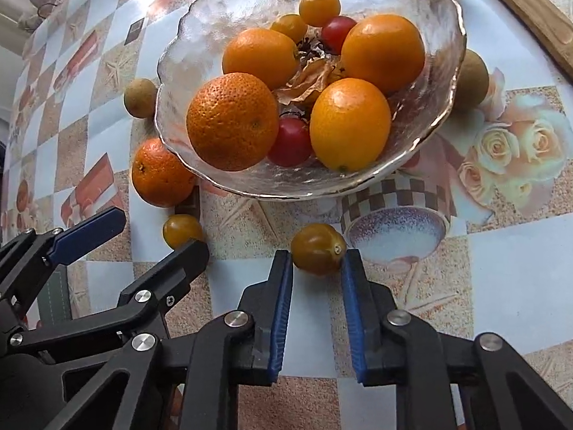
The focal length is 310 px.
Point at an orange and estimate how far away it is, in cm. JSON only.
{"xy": [232, 115], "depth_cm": 9.9}
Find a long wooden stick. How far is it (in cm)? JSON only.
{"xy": [557, 34], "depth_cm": 10.6}
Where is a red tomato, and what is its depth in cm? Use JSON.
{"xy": [335, 32], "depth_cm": 12.9}
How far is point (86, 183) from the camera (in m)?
0.20
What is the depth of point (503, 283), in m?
0.11
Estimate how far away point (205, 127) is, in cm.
9.9
